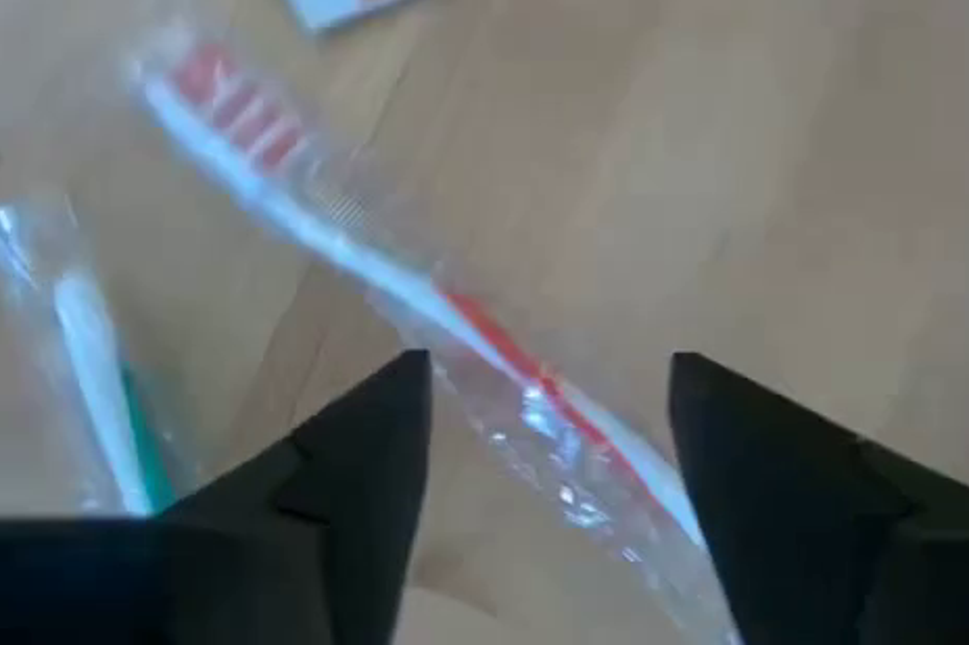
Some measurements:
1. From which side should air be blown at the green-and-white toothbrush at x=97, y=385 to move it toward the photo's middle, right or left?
Left
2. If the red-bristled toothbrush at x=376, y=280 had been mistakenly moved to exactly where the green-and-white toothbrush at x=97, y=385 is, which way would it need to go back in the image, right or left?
Right
